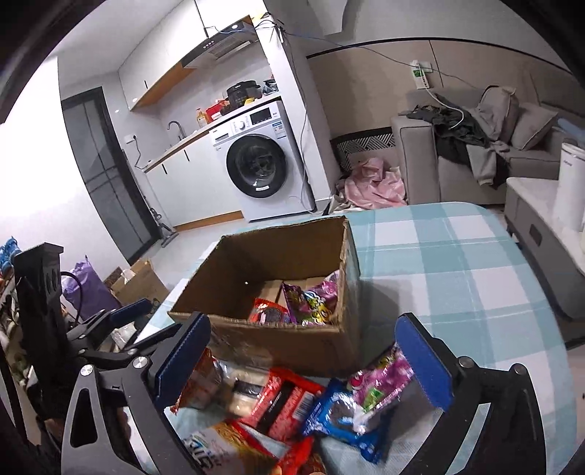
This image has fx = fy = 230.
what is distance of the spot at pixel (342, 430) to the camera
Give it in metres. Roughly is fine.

0.15 m, roughly.

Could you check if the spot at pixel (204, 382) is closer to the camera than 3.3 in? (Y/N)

N

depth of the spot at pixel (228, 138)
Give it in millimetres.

The depth is 1558 mm.

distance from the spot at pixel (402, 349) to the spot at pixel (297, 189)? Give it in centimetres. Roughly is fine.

About 175 cm, straight-line.

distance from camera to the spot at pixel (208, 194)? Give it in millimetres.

The depth is 2091 mm.

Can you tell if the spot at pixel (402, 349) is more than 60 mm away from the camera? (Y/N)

Y

